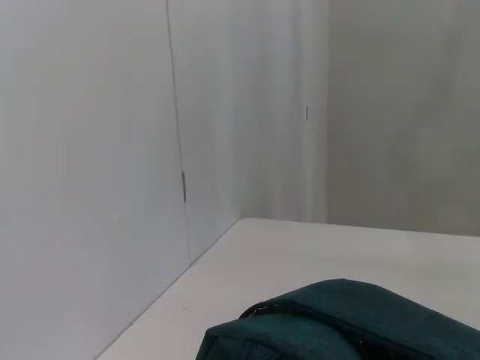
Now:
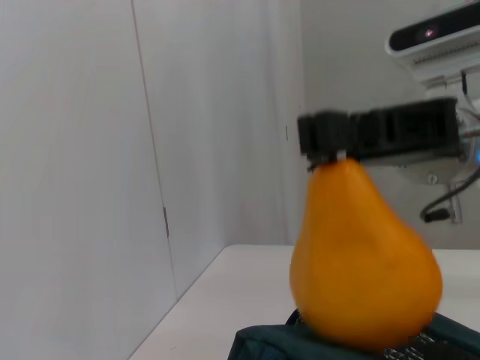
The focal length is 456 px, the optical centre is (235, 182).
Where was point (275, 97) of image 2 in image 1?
[299, 74]
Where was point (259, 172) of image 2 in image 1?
[278, 149]
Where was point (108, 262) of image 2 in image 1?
[126, 218]
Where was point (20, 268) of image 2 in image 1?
[42, 213]
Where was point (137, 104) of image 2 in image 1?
[163, 64]
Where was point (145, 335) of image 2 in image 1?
[157, 295]
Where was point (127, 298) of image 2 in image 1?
[142, 256]
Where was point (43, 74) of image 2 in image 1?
[73, 21]
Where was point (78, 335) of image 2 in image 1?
[93, 285]
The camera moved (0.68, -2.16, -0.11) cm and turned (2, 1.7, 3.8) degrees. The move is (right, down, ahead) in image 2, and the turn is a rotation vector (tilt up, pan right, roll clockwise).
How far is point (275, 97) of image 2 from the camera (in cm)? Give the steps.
Match in image 1: (299, 74)
Lens distortion: small
With the camera's turn undone = (299, 74) rotated by (-2, -1.7, -3.8) degrees = (278, 88)
Shift in y = 88 − 97 = -9 px, too small to triangulate
Depth by eye ≈ 115.5 cm
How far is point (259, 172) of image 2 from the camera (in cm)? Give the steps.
Match in image 1: (278, 149)
Lens distortion: small
With the camera's turn undone = (278, 149) rotated by (-2, -1.7, -3.8) degrees = (263, 163)
Shift in y = 163 − 172 = -9 px, too small to triangulate
Depth by eye ≈ 104.6 cm
